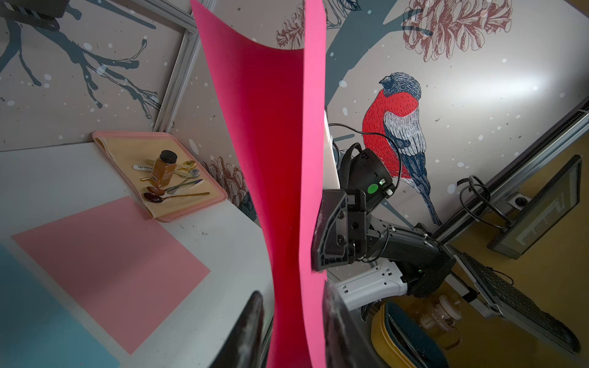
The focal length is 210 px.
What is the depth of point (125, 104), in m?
0.694
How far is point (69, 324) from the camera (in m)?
0.336
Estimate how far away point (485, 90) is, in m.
0.539
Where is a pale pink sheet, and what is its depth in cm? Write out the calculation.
Location: (105, 264)
Edges: (70, 216), (170, 313)
Size in pixels = √((170 - 70)² + (313 - 216)²) = 139 px
Actual size ≈ 29.5 cm
Distance from the camera = focal length × actual size / size in pixels = 210 × 29.5 / 139 = 44.6 cm
